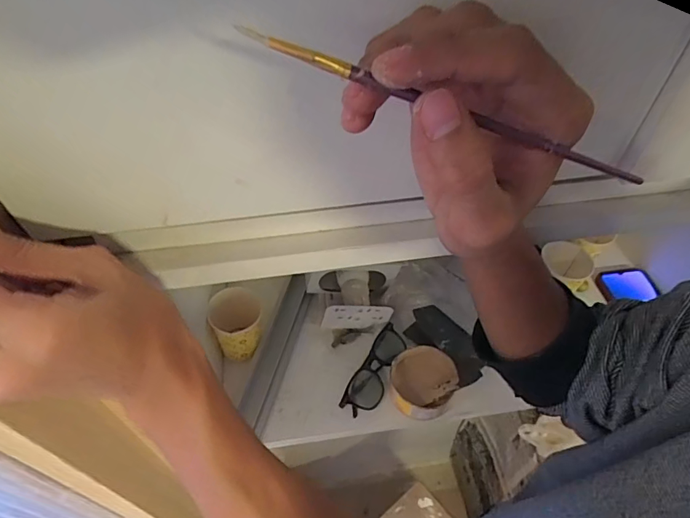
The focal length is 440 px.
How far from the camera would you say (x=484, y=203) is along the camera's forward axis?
0.154 m

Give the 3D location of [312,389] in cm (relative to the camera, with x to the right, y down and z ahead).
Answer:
(-4.3, 17.3, 58.4)

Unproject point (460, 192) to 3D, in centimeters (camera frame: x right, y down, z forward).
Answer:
(3.9, -2.3, 14.8)

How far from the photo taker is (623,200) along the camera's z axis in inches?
12.78

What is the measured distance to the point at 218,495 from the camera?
235 mm

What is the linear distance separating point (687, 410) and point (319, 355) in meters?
0.429

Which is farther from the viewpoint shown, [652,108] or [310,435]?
[310,435]

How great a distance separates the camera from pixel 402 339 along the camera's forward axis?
2.057 ft

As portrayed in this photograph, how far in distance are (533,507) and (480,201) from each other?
32.6 cm

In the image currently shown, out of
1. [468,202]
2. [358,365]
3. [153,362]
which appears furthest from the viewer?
[358,365]

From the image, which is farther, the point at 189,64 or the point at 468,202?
the point at 189,64

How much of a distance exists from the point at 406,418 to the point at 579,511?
267mm

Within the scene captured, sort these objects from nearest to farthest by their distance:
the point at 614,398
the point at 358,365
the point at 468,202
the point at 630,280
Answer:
1. the point at 468,202
2. the point at 614,398
3. the point at 358,365
4. the point at 630,280

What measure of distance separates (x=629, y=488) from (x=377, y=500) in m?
1.802

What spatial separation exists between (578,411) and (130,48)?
0.374 m

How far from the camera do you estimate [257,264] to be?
0.288 meters

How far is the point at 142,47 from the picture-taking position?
0.180 meters

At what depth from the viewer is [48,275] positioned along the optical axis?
0.202 meters

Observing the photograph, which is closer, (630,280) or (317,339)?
(317,339)

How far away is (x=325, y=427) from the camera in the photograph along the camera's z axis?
550mm

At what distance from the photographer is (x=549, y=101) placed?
151mm

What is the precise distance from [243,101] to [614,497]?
0.328m

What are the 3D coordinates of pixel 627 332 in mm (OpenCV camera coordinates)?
(216, 56, 335)
